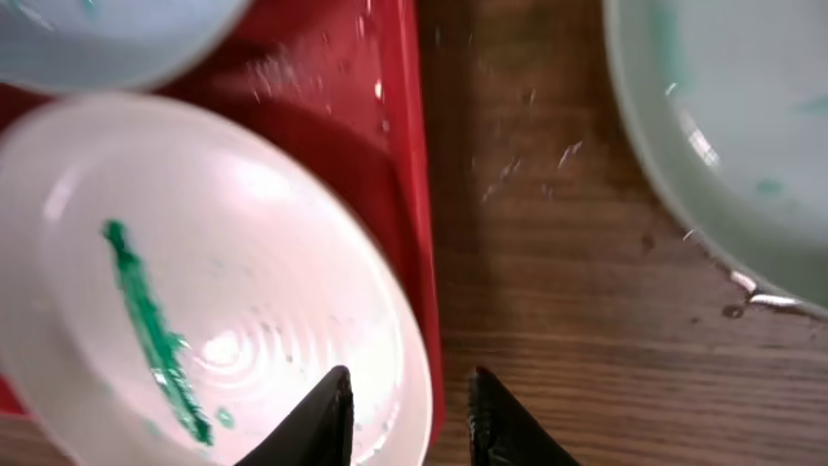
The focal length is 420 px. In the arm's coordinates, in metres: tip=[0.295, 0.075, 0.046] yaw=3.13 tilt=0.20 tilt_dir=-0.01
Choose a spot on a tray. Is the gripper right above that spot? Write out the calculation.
Tray: pixel (308, 77)
Spot straight below the gripper: (437, 287)
Gap right in the image ≈ -0.044 m
Gap up in the image ≈ 0.061 m
Image right, in the arm's axes = (cos(yaw), sin(yaw)) = (cos(3.13), sin(3.13)) = (-1.000, 0.012)
Image up, in the arm's axes = (-sin(yaw), cos(yaw)) = (-0.012, -1.000)
Move = gap right · image right + gap up · image up = -0.044 · (-1.000, 0.012) + 0.061 · (-0.012, -1.000) = (0.043, -0.062) m
New position = tip + move = (0.295, 0.075) + (0.043, -0.062) = (0.338, 0.013) m
Length of the move = √(0.043² + (-0.062)²) = 0.075 m
Lined up (within 0.02 m)? 0.075 ≥ 0.02, so no
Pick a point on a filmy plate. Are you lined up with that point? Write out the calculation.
Filmy plate: pixel (280, 298)
Spot straight below the gripper: (437, 287)
Gap right in the image ≈ -0.059 m
Gap up in the image ≈ -0.015 m
Image right, in the arm's axes = (cos(yaw), sin(yaw)) = (cos(3.13), sin(3.13)) = (-1.000, 0.012)
Image up, in the arm's axes = (-sin(yaw), cos(yaw)) = (-0.012, -1.000)
Move = gap right · image right + gap up · image up = -0.059 · (-1.000, 0.012) + (-0.015) · (-0.012, -1.000) = (0.059, 0.014) m
New position = tip + move = (0.295, 0.075) + (0.059, 0.014) = (0.354, 0.089) m
Length of the move = √(0.059² + 0.014²) = 0.061 m
Lined up (within 0.02 m)? 0.061 ≥ 0.02, so no
